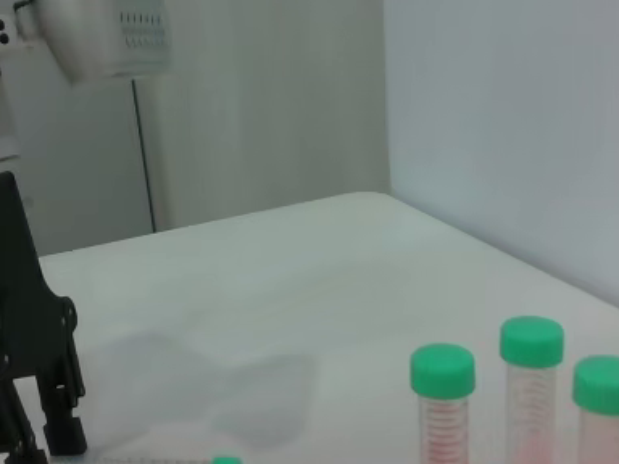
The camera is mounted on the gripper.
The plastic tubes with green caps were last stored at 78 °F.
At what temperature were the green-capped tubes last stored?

They were last stored at 78 °F.

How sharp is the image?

The image is somewhat soft, with little fine detail.

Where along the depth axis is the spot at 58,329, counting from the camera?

The spot at 58,329 sits about 0.483m away.

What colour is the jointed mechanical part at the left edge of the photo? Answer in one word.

Black

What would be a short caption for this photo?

Green-capped tubes on a white table

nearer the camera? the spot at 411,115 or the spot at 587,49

Closer: the spot at 587,49

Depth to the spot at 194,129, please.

I'd say 1.524m.

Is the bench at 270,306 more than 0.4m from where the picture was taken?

yes

